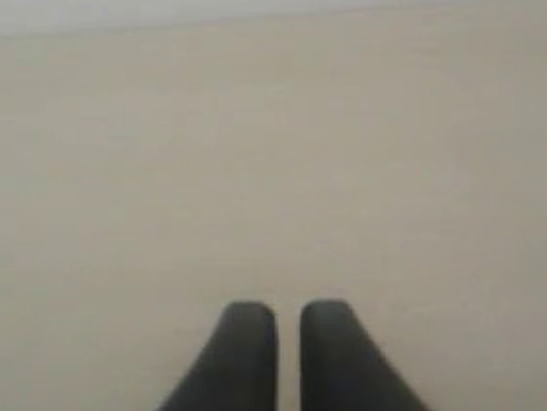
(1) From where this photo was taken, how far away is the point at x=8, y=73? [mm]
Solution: 653 millimetres
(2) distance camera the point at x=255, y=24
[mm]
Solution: 680 millimetres
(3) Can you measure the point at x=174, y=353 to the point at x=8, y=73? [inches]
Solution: 12.7 inches
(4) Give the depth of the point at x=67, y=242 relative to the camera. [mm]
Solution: 480 millimetres
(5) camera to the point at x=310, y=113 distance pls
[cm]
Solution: 56.3 centimetres
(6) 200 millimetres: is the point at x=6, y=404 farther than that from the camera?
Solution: Yes
